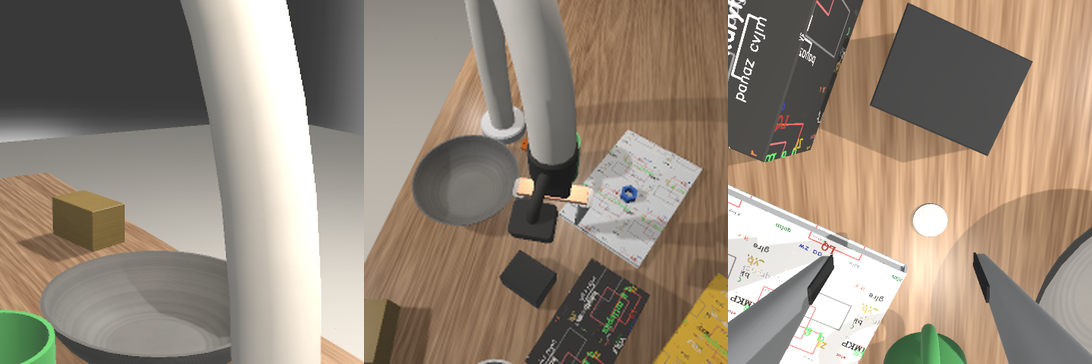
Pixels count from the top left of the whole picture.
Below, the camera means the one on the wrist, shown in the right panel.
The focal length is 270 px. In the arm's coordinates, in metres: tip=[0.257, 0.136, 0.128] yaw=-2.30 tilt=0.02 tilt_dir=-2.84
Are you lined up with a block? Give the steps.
Block: pixel (949, 80)
Where the gripper would land: (907, 212)
Offset right in the image ≈ 0.024 m
Offset up in the image ≈ 0.082 m
Image right, in the arm's axes = (cos(yaw), sin(yaw)) = (cos(-2.30), sin(-2.30)) = (-0.666, -0.746)
Image up, in the arm's axes = (-sin(yaw), cos(yaw)) = (0.746, -0.666)
Move = offset right × image right + offset up × image up = 0.024 × (-0.666, -0.746) + 0.082 × (0.746, -0.666) = (0.045, -0.073) m
Goal = tip + move = (0.257, 0.136) + (0.045, -0.073) = (0.302, 0.063) m
Length of the move = √(0.045² + (-0.073)²) = 0.086 m
Lined up (within 0.02 m)? 0.086 ≥ 0.02, so no
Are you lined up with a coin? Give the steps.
Coin: pixel (930, 220)
Where the gripper would land: (907, 212)
Offset right in the image ≈ 0.015 m
Offset up in the image ≈ -0.005 m
Image right, in the arm's axes = (cos(yaw), sin(yaw)) = (cos(-2.30), sin(-2.30)) = (-0.666, -0.746)
Image up, in the arm's axes = (-sin(yaw), cos(yaw)) = (0.746, -0.666)
Move = offset right × image right + offset up × image up = 0.015 × (-0.666, -0.746) + (-0.005) × (0.746, -0.666) = (-0.014, -0.008) m
Goal = tip + move = (0.257, 0.136) + (-0.014, -0.008) = (0.243, 0.128) m
Length of the move = √((-0.014)² + (-0.008)²) = 0.016 m
Lined up (within 0.02 m)? 0.016 < 0.02, so yes
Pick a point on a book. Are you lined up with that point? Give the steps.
Book: pixel (761, 255)
Where the gripper would land: (907, 212)
Offset right in the image ≈ -0.100 m
Offset up in the image ≈ -0.023 m
Image right, in the arm's axes = (cos(yaw), sin(yaw)) = (cos(-2.30), sin(-2.30)) = (-0.666, -0.746)
Image up, in the arm's axes = (-sin(yaw), cos(yaw)) = (0.746, -0.666)
Move = offset right × image right + offset up × image up = -0.100 × (-0.666, -0.746) + (-0.023) × (0.746, -0.666) = (0.049, 0.090) m
Goal = tip + move = (0.257, 0.136) + (0.049, 0.090) = (0.306, 0.226) m
Length of the move = √(0.049² + 0.090²) = 0.102 m
Lined up (within 0.02 m)? 0.102 ≥ 0.02, so no
